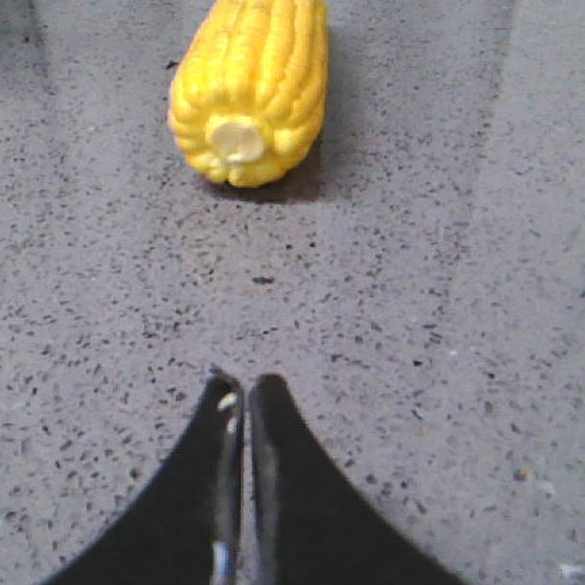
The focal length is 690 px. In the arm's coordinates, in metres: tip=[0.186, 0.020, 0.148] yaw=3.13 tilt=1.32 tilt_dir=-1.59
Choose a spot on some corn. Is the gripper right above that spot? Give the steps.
Corn: at (252, 65)
Spot straight below the gripper: (249, 550)
Error right in the image ≈ 0.004 m
Error up in the image ≈ 0.128 m
Image right, in the arm's axes = (cos(yaw), sin(yaw)) = (cos(3.13), sin(3.13)) = (-1.000, 0.012)
Image up, in the arm's axes = (-sin(yaw), cos(yaw)) = (-0.012, -1.000)
Move = error right × image right + error up × image up = 0.004 × (-1.000, 0.012) + 0.128 × (-0.012, -1.000) = (-0.006, -0.128) m
Target = tip + move = (0.186, 0.020) + (-0.006, -0.128) = (0.180, -0.108) m
Length of the move = √((-0.006)² + (-0.128)²) = 0.128 m
Lined up (within 0.02 m)? 0.128 ≥ 0.02, so no
